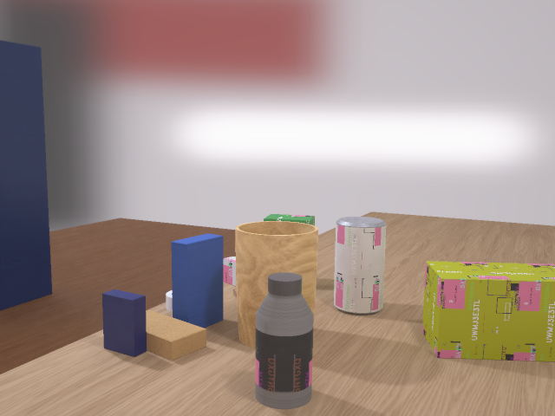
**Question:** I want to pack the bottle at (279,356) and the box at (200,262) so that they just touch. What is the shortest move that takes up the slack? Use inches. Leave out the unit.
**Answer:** 6

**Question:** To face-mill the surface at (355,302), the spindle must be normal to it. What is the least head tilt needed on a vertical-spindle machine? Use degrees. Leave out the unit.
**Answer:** 90

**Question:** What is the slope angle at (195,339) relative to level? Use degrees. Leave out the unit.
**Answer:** 90

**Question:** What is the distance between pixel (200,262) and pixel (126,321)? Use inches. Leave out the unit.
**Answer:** 4

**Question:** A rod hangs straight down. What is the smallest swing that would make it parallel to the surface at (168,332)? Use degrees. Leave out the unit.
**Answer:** 90

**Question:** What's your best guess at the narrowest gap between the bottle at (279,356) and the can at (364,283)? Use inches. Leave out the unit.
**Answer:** 8

